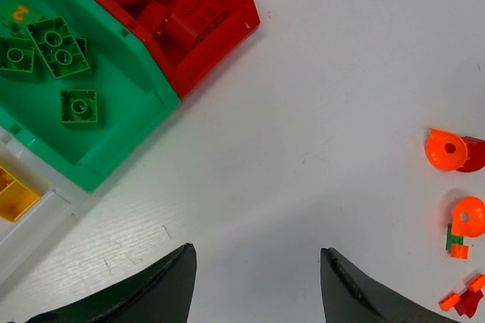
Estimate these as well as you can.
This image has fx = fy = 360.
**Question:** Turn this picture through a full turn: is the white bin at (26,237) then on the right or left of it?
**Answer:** left

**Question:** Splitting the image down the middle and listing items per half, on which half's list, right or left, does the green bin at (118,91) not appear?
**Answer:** right

